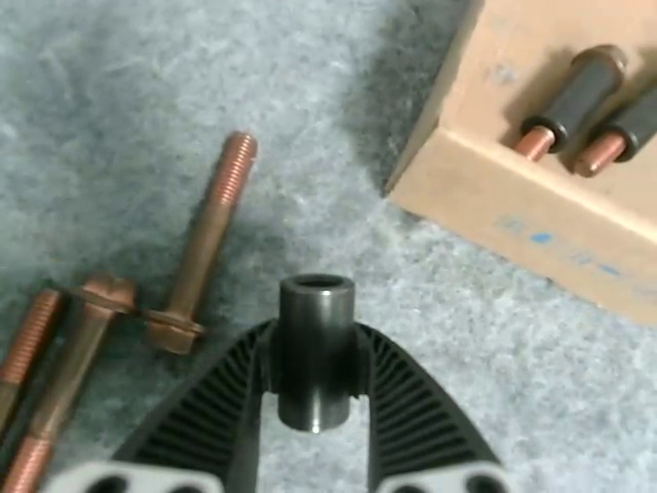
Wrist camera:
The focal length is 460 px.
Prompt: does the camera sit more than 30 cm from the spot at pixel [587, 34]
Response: no

